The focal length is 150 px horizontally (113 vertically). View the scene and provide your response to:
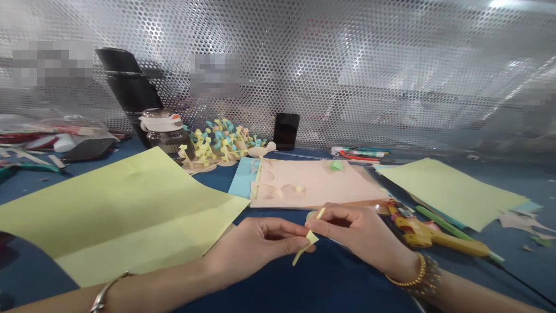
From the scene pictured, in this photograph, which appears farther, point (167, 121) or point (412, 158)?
point (412, 158)

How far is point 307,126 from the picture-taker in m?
0.519

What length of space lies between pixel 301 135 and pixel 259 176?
0.259 m

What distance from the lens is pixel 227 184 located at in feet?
1.110

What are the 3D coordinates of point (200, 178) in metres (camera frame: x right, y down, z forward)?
(-0.186, 0.069, 0.354)

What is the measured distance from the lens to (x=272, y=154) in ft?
1.671

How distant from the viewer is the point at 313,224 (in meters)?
0.180

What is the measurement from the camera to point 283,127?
46.13 inches

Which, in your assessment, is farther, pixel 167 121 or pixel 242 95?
pixel 242 95

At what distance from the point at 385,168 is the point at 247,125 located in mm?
453

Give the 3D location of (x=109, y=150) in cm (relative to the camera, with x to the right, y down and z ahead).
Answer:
(-50.0, -2.2, 43.0)

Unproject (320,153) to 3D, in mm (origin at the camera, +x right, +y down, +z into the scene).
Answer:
(148, -15, 547)

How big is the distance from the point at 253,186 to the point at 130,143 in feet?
1.613

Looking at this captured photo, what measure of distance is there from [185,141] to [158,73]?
0.256 m

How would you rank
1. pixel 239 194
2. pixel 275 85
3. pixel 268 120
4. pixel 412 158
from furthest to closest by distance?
pixel 412 158 → pixel 268 120 → pixel 275 85 → pixel 239 194

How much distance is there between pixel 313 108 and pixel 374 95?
0.595 feet

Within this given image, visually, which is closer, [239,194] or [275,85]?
[239,194]

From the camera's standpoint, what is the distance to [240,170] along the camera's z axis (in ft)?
1.289

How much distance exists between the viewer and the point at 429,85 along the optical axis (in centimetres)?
46.6

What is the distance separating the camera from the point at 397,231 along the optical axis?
0.901 ft

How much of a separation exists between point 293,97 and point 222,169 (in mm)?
347

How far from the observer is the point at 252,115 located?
1.614 feet

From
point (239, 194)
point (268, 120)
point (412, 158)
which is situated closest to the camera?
point (239, 194)
